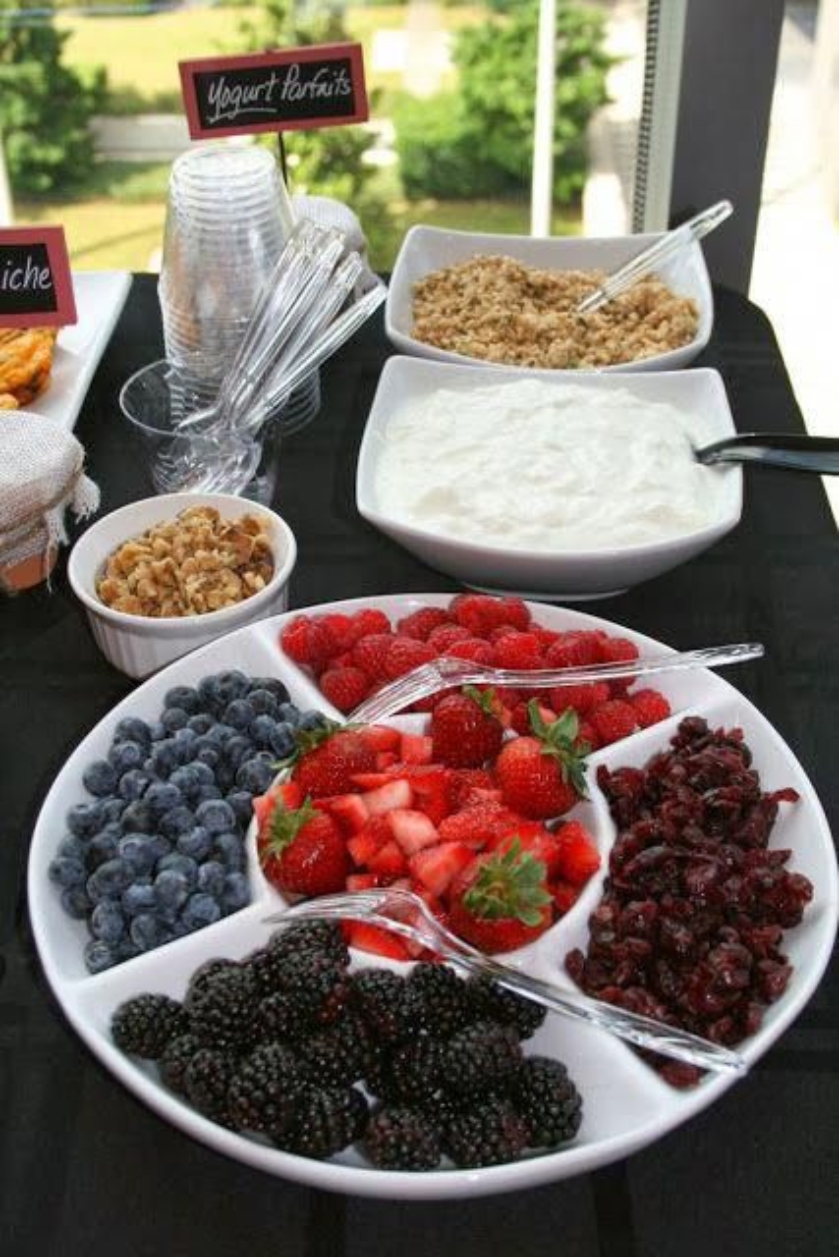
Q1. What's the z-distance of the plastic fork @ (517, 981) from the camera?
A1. about 798mm

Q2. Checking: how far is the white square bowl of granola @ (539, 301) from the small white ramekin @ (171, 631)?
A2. about 410mm

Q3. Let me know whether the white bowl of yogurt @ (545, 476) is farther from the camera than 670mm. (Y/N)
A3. Y

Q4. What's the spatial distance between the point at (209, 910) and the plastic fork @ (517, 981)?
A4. about 132mm

